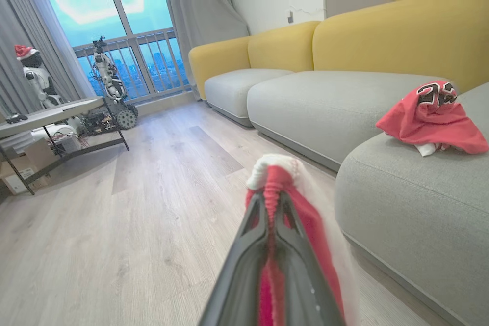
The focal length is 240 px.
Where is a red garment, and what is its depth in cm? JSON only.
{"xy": [428, 119], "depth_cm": 46.8}
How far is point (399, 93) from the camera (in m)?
0.892
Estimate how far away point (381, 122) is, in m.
0.543
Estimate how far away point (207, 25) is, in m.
3.188
